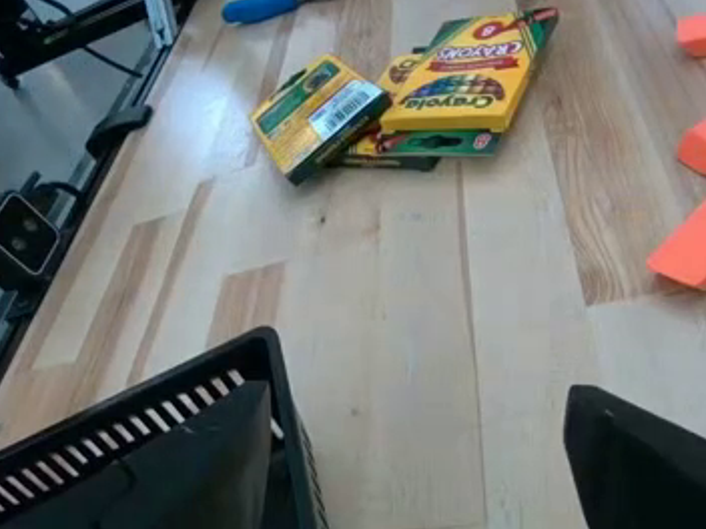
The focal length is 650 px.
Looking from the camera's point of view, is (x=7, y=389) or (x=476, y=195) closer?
(x=476, y=195)

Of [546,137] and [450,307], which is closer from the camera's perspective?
[450,307]

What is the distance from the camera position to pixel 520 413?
8.80 inches

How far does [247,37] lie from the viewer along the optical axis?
0.560 m

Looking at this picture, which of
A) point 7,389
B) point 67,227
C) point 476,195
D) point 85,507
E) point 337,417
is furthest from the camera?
point 67,227

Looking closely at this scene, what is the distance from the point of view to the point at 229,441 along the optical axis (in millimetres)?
81

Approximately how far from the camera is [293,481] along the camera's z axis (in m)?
0.191

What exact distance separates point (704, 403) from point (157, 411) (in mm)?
188

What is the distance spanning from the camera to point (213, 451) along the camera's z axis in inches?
3.04

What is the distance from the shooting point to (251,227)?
364 millimetres

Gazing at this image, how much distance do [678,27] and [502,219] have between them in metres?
0.139

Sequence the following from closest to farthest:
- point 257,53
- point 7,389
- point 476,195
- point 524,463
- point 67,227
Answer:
point 524,463, point 476,195, point 7,389, point 67,227, point 257,53

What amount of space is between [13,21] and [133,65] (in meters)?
0.227

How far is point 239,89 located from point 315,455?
329mm

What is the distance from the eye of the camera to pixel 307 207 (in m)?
0.357

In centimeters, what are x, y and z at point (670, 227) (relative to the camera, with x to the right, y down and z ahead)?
(12.4, -1.4, 25.3)

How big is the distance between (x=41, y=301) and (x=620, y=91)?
1.146 ft

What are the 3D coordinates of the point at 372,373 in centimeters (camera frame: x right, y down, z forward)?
(0.8, 4.4, 26.1)

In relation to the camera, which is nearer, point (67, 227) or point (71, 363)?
point (71, 363)

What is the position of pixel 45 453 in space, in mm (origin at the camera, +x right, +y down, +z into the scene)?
(-116, 71, 241)

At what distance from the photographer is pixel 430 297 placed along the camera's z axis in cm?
27.7

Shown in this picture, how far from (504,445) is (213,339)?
0.154 metres

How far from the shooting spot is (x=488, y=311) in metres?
0.260
